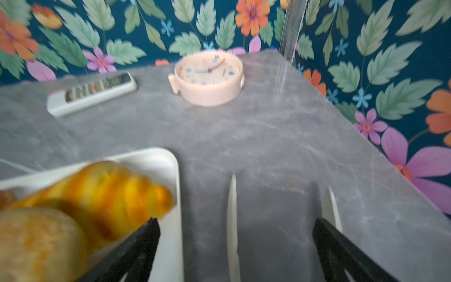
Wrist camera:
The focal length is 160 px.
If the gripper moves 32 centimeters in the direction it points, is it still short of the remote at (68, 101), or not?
No.
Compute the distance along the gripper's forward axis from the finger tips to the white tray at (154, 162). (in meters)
0.110 meters.
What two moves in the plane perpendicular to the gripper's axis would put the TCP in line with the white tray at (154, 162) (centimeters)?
Left by 10.5 centimeters, down by 3.3 centimeters.
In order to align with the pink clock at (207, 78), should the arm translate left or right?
Left.
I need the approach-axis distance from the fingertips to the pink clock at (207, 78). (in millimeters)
227 millimeters.
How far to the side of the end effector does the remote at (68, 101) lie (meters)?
Left by 0.277 meters.
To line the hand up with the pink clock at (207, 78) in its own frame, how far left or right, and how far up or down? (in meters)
Left by 0.046 meters, up by 0.048 meters.
